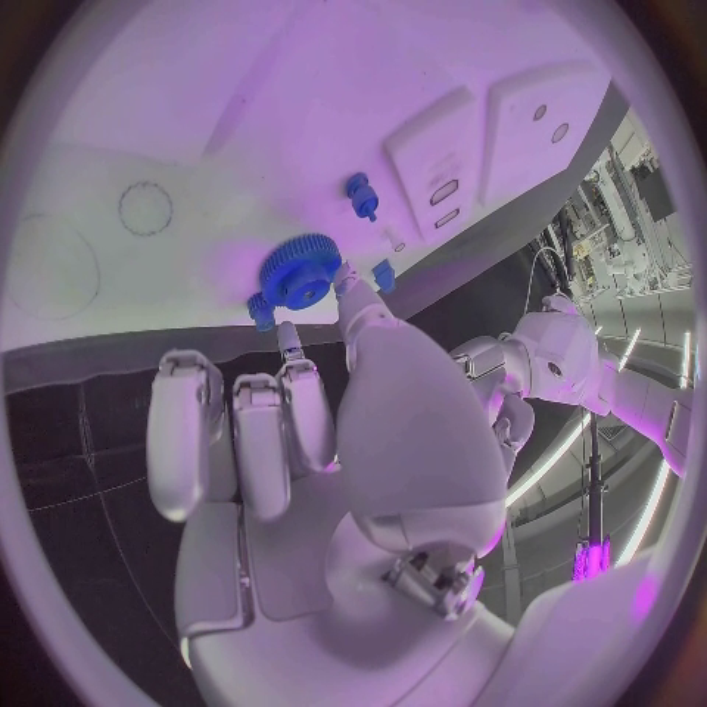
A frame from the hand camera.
the gear at (301, 271) depth (from camera): 4.7 inches
the point at (246, 302) distance from lens: 5.6 inches
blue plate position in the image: No blue plate in view
